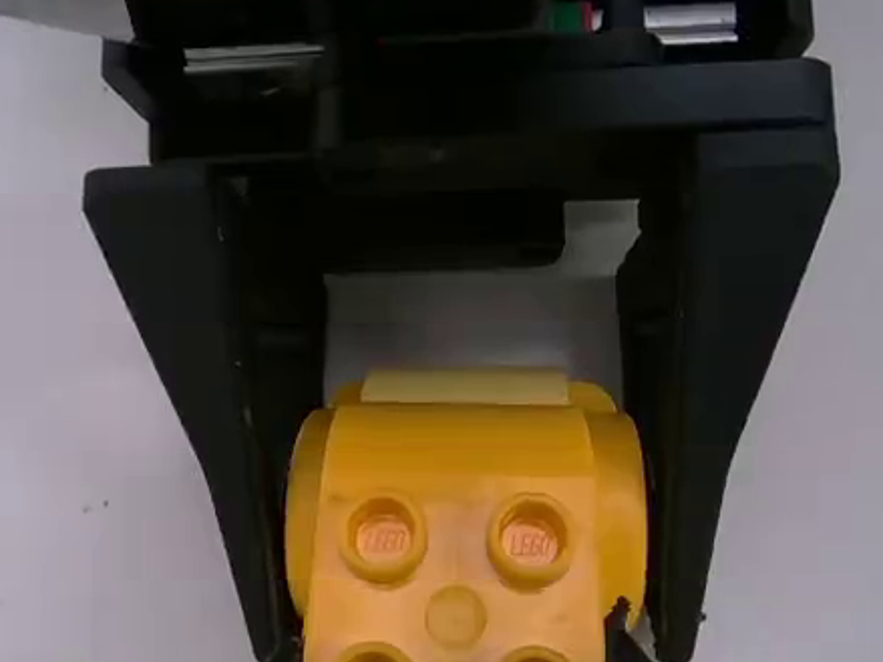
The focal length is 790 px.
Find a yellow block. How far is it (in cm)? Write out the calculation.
Location: (465, 536)
Endpoints: (306, 621), (602, 621)
Span in the image = 602 - 306 = 296 px
Real span ~ 3.2 cm
Distance = focal length * real span / span in the image = 790 * 3.2 / 296 = 8.5 cm
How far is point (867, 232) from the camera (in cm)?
17.0
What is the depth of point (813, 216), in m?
0.10
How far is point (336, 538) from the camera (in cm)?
8.9
